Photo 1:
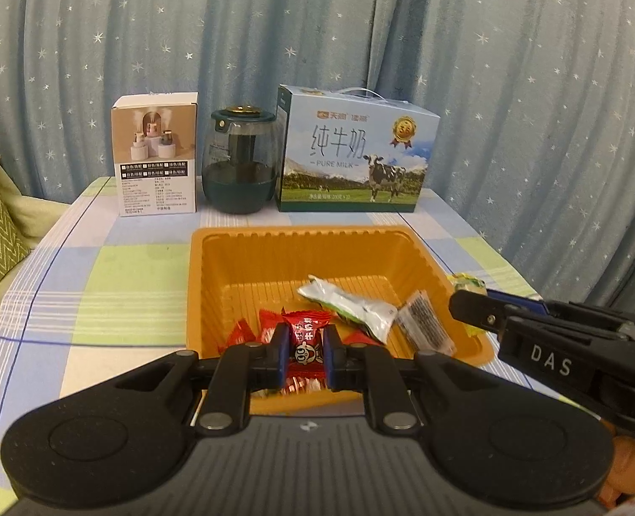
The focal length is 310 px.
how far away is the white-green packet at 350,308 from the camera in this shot approx. 33.4 cm
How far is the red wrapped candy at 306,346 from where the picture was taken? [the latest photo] approx. 14.5 cm
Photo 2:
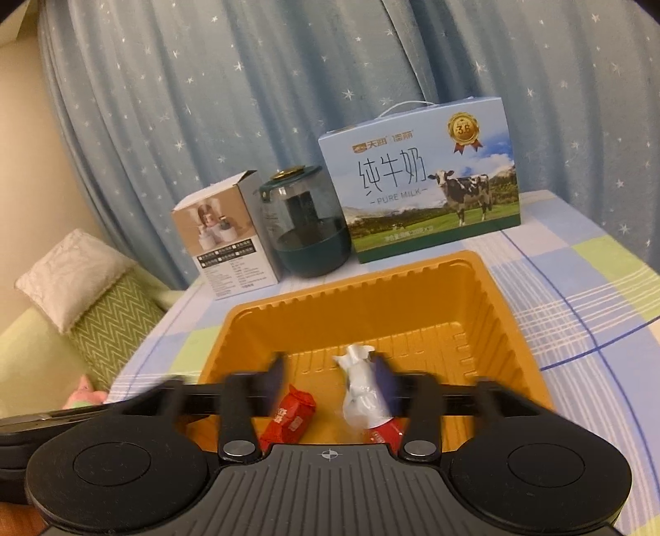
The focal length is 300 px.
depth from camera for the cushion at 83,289 approx. 86.5 cm
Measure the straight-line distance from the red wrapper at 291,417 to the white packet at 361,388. approx. 6.4 cm
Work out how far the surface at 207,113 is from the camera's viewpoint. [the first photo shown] approx. 69.8 cm
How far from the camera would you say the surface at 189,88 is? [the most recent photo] approx. 69.6 cm
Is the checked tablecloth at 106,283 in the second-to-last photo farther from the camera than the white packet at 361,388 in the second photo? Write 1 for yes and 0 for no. 1
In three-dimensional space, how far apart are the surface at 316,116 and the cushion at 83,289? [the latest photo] approx. 98.5 cm
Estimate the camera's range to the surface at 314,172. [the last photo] approx. 43.1 cm
